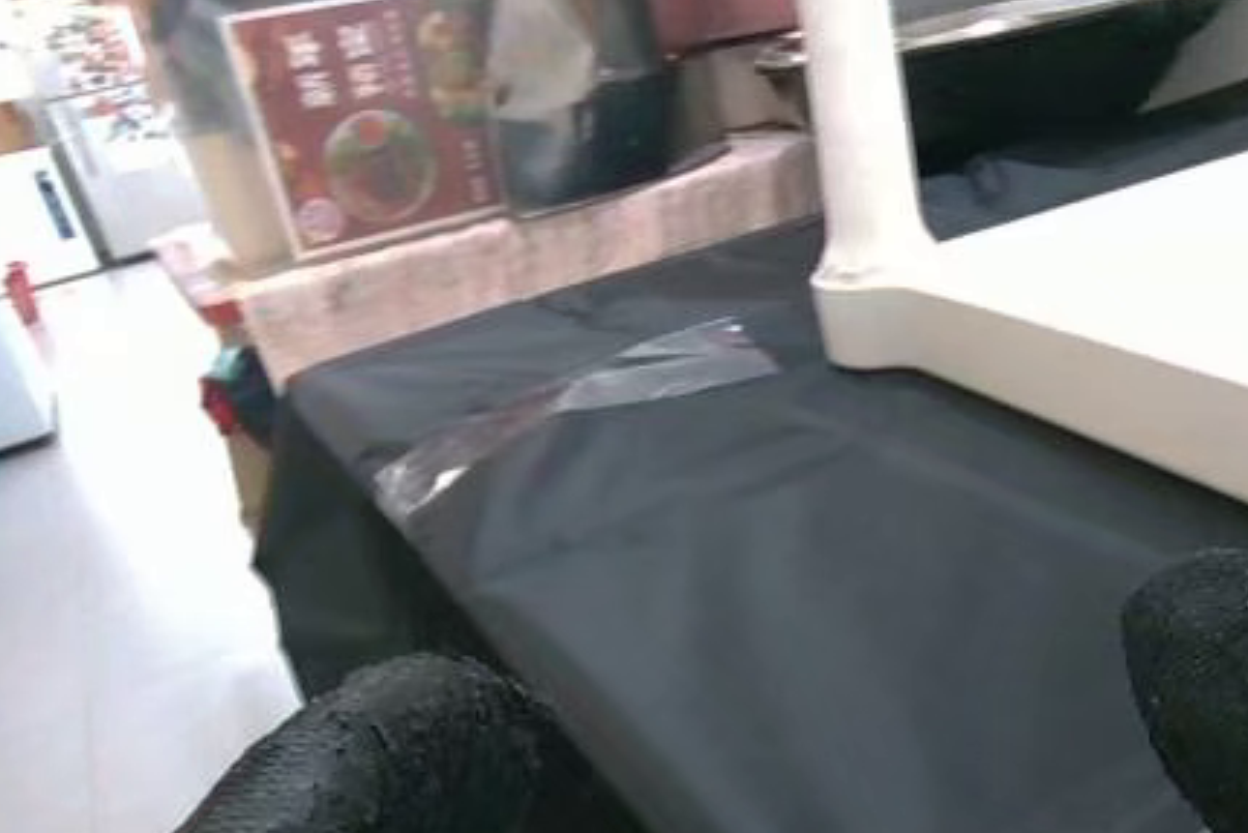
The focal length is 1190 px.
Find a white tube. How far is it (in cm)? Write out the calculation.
Location: (857, 91)
Edge pixels: (806, 78), (899, 69)
Apparent span = sqrt((899 - 806)^2 + (78 - 69)^2) = 93 px
Real span: about 3.5 cm
Distance from the camera = focal length * real span / apparent span = 1190 * 3.5 / 93 = 44.8 cm
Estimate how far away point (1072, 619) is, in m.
0.286
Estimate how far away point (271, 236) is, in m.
0.972
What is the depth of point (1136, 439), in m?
0.358
